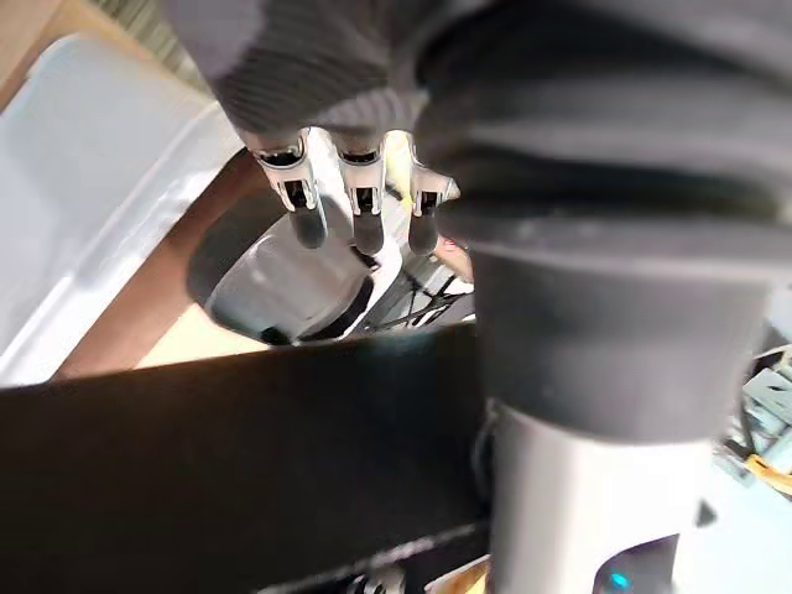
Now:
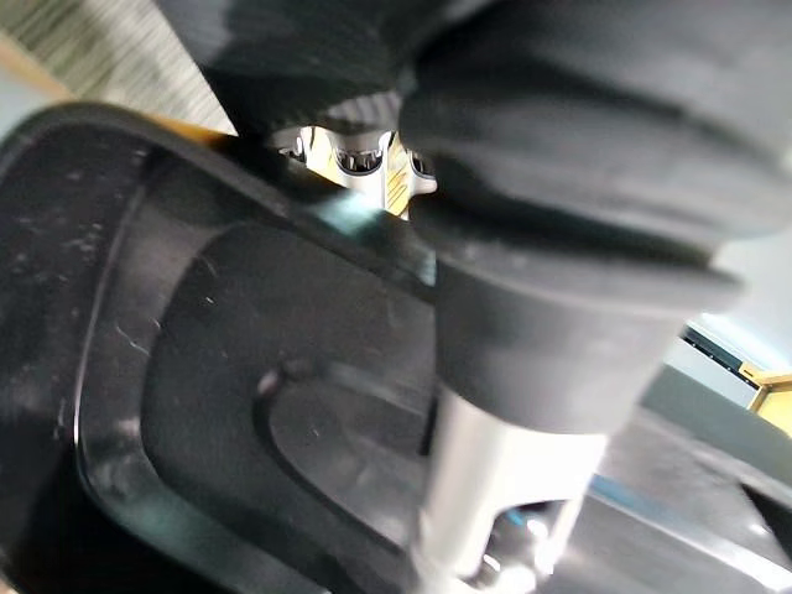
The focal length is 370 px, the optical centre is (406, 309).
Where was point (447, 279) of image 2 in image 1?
on the gripper
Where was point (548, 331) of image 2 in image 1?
moved
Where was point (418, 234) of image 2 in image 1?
on the gripper
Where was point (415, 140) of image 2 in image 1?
on the gripper
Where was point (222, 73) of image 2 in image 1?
on the gripper
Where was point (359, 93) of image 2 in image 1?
on the gripper
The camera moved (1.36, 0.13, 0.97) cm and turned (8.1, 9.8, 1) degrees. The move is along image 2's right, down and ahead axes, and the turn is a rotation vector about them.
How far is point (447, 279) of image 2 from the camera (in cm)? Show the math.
Same point in image 1: it moves with the camera, so can't triangulate
Estimated depth ≈ 6.9 cm
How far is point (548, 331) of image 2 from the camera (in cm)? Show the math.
Same point in image 1: it moved, so can't triangulate
Estimated depth ≈ 6.2 cm
